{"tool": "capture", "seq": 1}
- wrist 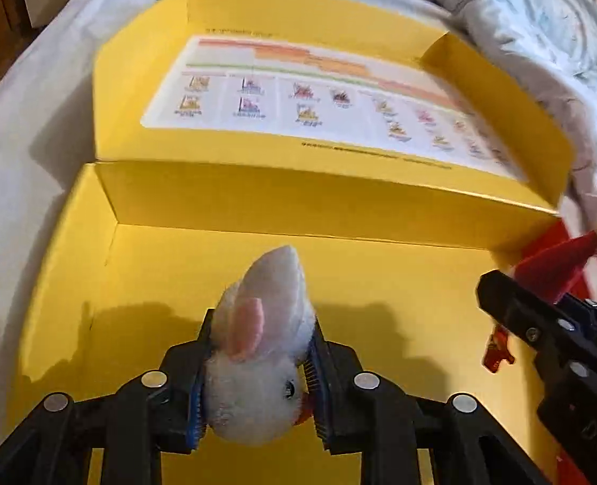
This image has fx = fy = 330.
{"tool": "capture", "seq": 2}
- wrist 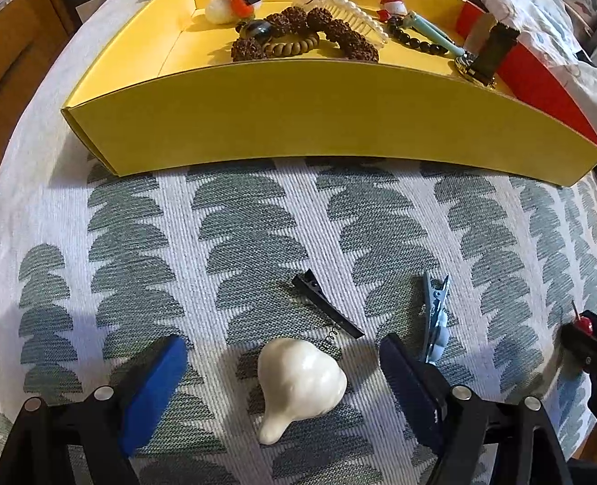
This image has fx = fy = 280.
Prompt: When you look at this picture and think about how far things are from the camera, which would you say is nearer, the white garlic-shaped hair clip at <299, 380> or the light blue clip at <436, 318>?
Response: the white garlic-shaped hair clip

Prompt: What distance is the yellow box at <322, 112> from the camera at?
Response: 105 mm

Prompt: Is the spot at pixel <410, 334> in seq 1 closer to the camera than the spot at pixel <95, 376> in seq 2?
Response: no

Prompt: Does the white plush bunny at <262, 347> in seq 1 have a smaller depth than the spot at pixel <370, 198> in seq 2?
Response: yes

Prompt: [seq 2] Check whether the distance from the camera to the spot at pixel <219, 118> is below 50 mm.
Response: no

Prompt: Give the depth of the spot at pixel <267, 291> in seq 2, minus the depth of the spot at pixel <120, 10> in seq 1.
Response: -164 mm

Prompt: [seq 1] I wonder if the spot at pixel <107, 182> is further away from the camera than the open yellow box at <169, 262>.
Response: no

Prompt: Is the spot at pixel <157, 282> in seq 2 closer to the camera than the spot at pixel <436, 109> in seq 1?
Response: yes

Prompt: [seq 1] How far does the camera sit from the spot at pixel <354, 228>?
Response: 199 mm

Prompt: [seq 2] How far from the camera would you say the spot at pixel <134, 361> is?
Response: 100 mm

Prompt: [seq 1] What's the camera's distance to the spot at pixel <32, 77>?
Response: 219 mm

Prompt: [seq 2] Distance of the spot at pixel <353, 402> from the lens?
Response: 107 mm

